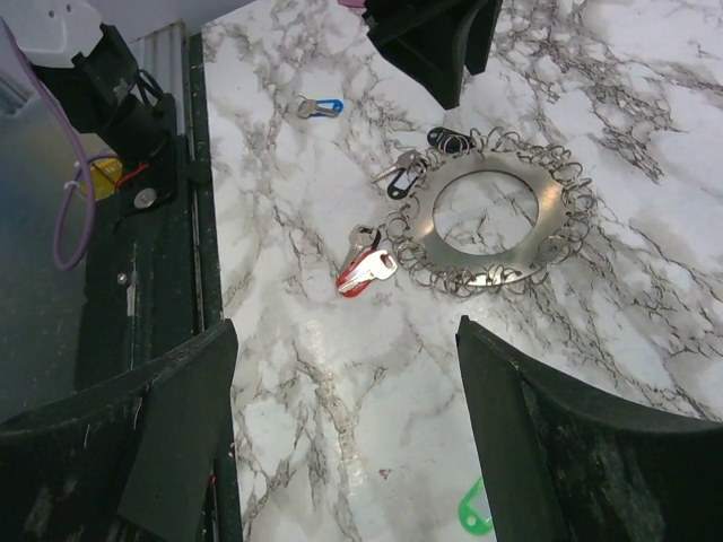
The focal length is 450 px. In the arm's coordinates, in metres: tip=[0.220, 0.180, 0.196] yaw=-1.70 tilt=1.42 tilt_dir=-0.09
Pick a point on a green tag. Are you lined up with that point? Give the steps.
Green tag: at (476, 516)
Where the gripper would land, going straight down: (424, 436)
Offset right in the picture ≈ 0.029 m
Offset up in the picture ≈ -0.050 m
Picture right, in the arm's axes = (cos(yaw), sin(yaw)) = (cos(-1.70), sin(-1.70)) = (-0.129, -0.992)
Picture up, in the arm's axes = (-sin(yaw), cos(yaw)) = (0.992, -0.129)
Move = offset right * picture right + offset up * picture up = 0.029 * (-0.129, -0.992) + (-0.050) * (0.992, -0.129) = (-0.053, -0.022) m
New position = tip + move = (0.220, 0.180) + (-0.053, -0.022) = (0.167, 0.158) m
Distance to move = sqrt((-0.053)^2 + (-0.022)^2) = 0.057 m
Lined up (within 0.02 m)? 0.057 >= 0.02, so no
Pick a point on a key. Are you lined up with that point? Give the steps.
Key: at (377, 264)
Where the gripper would land, going straight down: (424, 436)
Offset right in the picture ≈ -0.028 m
Offset up in the picture ≈ 0.141 m
Picture right, in the arm's axes = (cos(yaw), sin(yaw)) = (cos(-1.70), sin(-1.70)) = (-0.129, -0.992)
Picture up, in the arm's axes = (-sin(yaw), cos(yaw)) = (0.992, -0.129)
Move = offset right * picture right + offset up * picture up = -0.028 * (-0.129, -0.992) + 0.141 * (0.992, -0.129) = (0.143, 0.010) m
New position = tip + move = (0.220, 0.180) + (0.143, 0.010) = (0.363, 0.190) m
Distance to move = sqrt(0.143^2 + 0.010^2) = 0.143 m
Lined up (within 0.02 m)? 0.143 >= 0.02, so no
